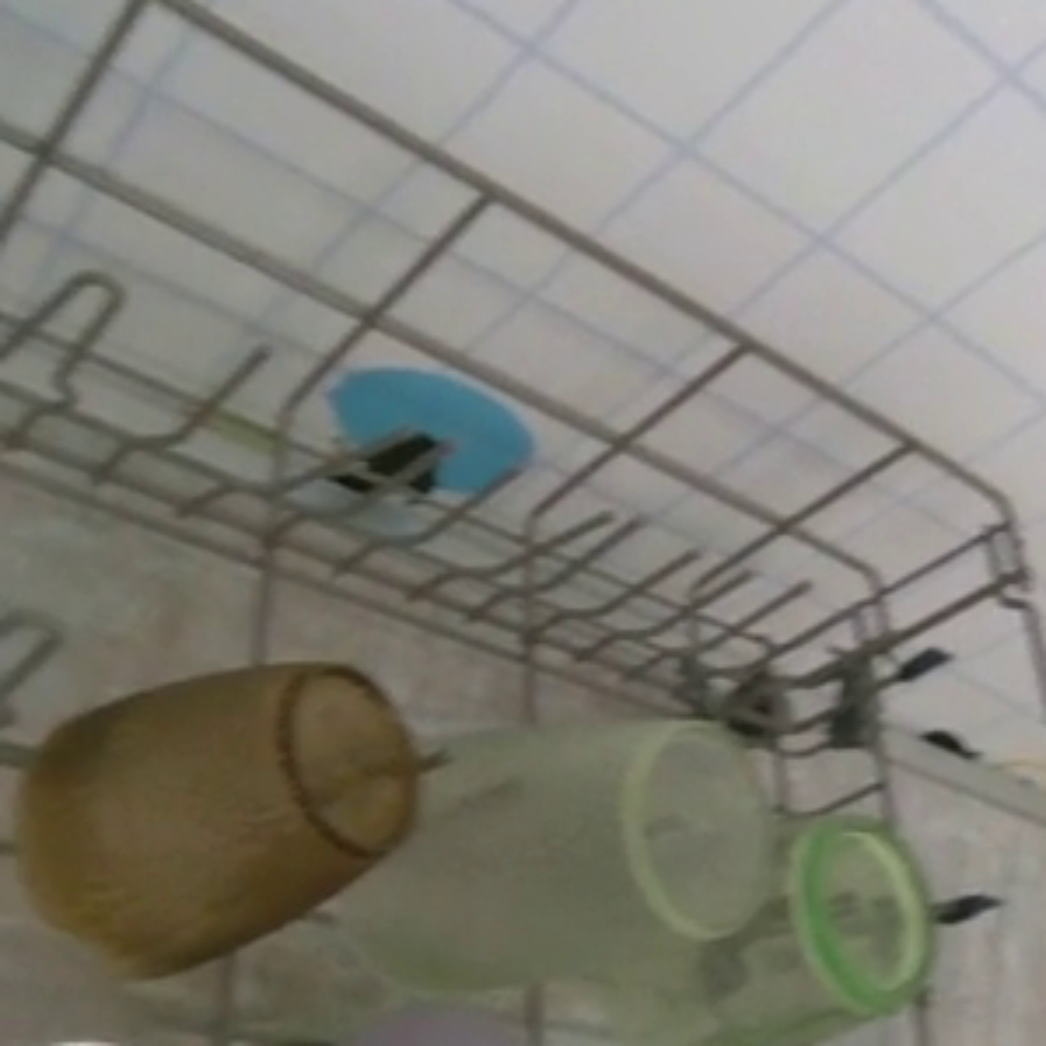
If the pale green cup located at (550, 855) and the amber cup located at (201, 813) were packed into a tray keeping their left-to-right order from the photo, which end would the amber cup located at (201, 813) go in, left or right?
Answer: left
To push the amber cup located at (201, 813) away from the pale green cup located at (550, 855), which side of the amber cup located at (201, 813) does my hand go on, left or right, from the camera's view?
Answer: right
